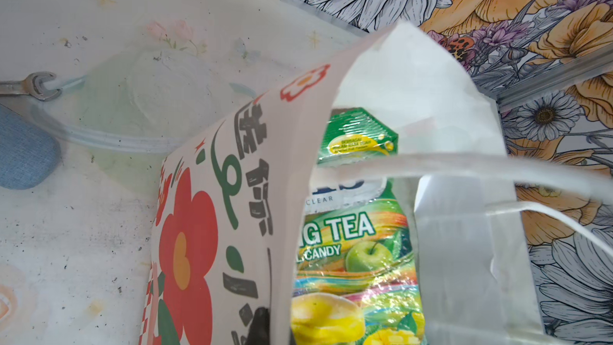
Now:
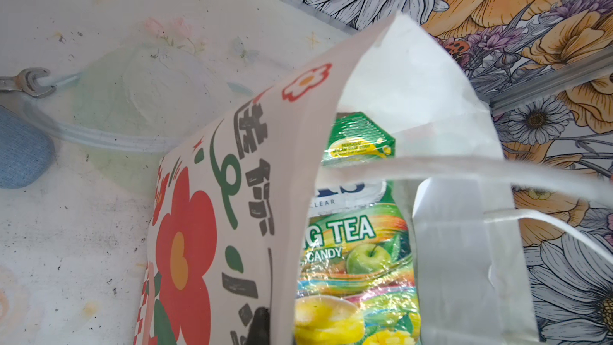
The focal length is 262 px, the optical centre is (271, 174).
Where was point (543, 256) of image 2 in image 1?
[554, 255]
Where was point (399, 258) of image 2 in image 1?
[401, 255]
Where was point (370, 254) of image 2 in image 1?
[370, 252]
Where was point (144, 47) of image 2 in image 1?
[147, 50]
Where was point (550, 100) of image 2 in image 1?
[559, 95]
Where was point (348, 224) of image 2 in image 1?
[347, 221]
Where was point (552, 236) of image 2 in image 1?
[563, 234]
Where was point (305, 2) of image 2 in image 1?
[306, 2]
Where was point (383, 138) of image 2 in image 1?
[385, 134]
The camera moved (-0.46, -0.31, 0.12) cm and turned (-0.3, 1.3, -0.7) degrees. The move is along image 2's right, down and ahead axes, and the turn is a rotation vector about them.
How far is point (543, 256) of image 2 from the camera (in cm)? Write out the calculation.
Same point in image 1: (554, 255)
Lens distortion: small
Without the rotation = (554, 255) rotated by (0.3, -1.3, 0.7) degrees = (540, 255)
Shift in x = 540 − 543 = -3 px, too small to triangulate
Depth ≈ 64.3 cm
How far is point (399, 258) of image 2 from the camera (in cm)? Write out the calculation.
Same point in image 1: (401, 255)
Lens distortion: small
Without the rotation = (401, 255) rotated by (0.3, -1.3, 0.7) degrees = (392, 254)
Shift in x = 392 − 399 = -7 px, too small to triangulate
Depth ≈ 14.7 cm
